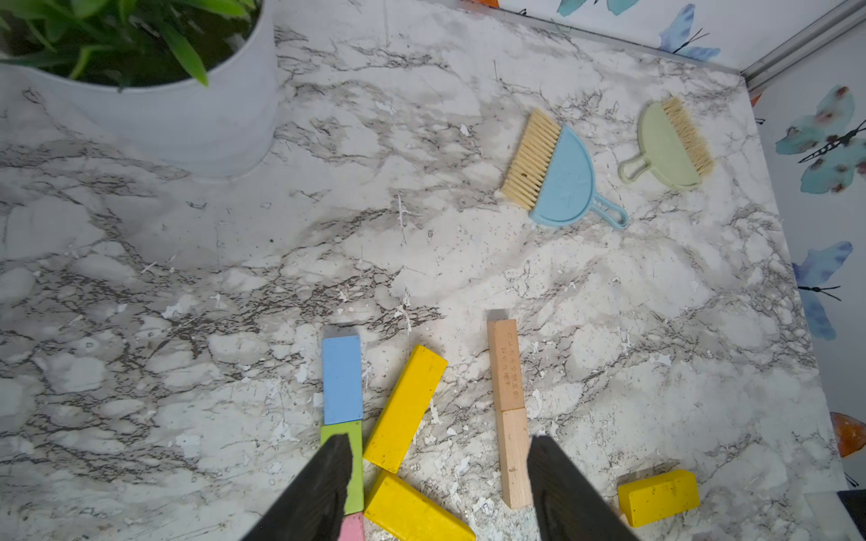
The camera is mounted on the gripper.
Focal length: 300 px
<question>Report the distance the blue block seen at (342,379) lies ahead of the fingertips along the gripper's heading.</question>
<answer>4 in</answer>
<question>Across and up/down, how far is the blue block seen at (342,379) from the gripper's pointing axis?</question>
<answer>3 in to the left; 3 in down</answer>
